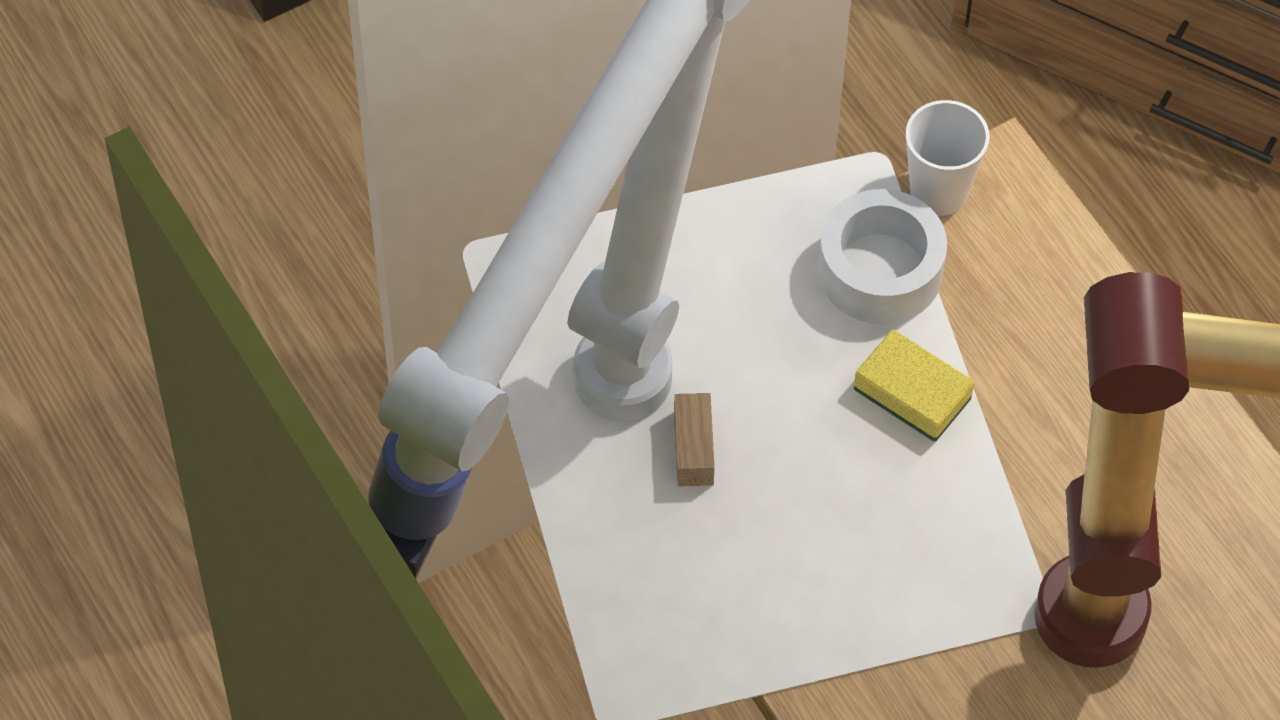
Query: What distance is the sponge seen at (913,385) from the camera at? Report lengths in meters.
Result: 3.04 meters
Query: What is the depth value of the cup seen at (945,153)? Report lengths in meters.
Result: 3.17 meters
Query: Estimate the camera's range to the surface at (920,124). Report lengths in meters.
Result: 3.13 meters
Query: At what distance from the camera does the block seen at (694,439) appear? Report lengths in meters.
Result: 3.01 meters
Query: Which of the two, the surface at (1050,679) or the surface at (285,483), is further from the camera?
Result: The surface at (1050,679)
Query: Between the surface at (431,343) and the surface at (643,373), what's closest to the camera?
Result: The surface at (643,373)
